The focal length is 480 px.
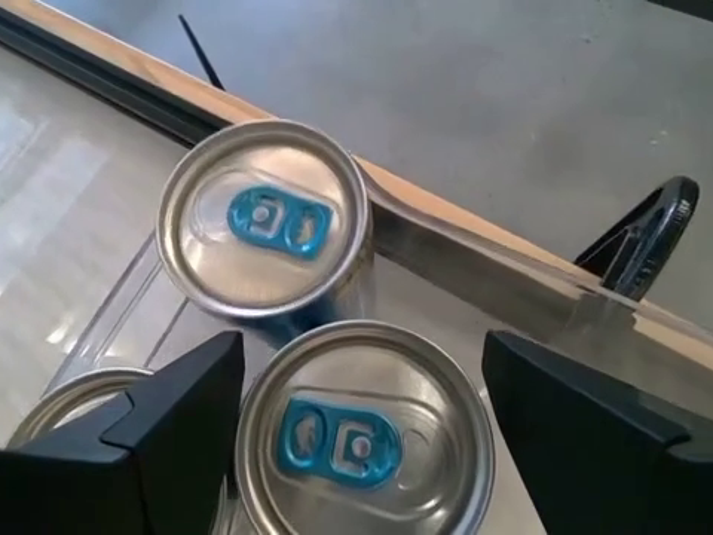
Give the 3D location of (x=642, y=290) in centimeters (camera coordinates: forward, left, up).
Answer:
(21.1, -12.0, -1.0)

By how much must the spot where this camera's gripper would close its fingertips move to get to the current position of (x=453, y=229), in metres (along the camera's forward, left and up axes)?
(0.136, -0.045, 0.038)

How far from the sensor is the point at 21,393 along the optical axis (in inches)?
9.31

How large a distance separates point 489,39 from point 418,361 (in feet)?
3.946

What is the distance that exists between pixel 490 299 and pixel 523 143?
35.34 inches

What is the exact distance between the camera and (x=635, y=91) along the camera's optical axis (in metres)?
1.081

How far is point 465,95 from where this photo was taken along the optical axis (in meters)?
1.087

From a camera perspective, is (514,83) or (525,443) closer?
(525,443)

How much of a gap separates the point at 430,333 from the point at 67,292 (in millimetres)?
196

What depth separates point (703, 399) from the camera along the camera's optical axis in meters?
0.224

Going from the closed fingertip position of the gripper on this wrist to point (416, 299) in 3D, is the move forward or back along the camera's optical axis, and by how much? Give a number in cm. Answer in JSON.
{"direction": "forward", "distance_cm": 13.8}

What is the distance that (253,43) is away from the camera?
45.40 inches

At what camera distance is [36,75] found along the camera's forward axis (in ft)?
0.982

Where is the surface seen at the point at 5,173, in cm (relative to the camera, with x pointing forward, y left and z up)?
(27.7, 21.4, 5.7)

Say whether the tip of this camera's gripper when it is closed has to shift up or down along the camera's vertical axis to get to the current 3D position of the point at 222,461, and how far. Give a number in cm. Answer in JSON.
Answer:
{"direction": "down", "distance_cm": 1.8}

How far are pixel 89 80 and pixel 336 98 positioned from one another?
0.860 meters

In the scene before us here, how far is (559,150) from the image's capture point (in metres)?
1.040

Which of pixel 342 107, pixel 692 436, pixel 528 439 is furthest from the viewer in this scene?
pixel 342 107

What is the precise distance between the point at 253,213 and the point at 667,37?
133.2 cm

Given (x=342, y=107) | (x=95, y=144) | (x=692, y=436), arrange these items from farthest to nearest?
(x=342, y=107), (x=95, y=144), (x=692, y=436)

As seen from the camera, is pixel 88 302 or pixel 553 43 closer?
pixel 88 302

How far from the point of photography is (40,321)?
248 millimetres

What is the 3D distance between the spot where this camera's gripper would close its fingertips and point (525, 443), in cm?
3.6

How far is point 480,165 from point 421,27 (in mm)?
385

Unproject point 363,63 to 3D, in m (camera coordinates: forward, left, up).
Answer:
(1.124, -0.014, 0.474)

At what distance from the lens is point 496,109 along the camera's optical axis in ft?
3.531

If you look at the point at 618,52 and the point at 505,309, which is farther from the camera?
the point at 618,52
